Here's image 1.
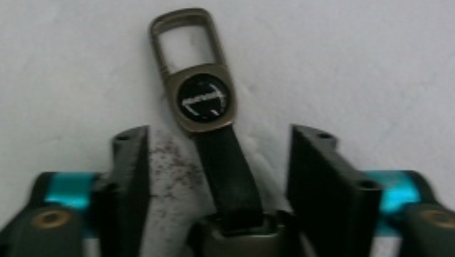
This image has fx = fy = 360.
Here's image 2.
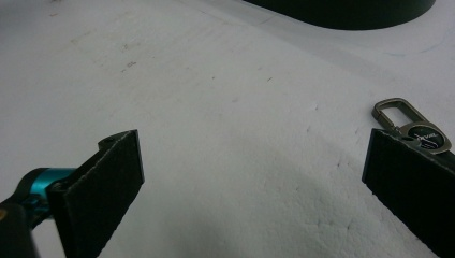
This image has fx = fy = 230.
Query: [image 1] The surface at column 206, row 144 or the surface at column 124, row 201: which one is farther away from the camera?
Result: The surface at column 206, row 144.
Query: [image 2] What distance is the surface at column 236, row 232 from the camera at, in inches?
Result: 4.5 inches.
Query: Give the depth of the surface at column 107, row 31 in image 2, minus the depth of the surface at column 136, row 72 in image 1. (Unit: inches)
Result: 5.5 inches.
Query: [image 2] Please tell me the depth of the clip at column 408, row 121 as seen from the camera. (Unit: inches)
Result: 5.5 inches.
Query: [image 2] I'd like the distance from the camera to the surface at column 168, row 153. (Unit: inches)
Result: 5.8 inches.
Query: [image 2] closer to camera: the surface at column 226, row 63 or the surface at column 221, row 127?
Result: The surface at column 221, row 127.
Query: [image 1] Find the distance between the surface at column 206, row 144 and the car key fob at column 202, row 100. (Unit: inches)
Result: 0.5 inches.
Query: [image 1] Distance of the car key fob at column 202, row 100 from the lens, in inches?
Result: 4.2 inches.
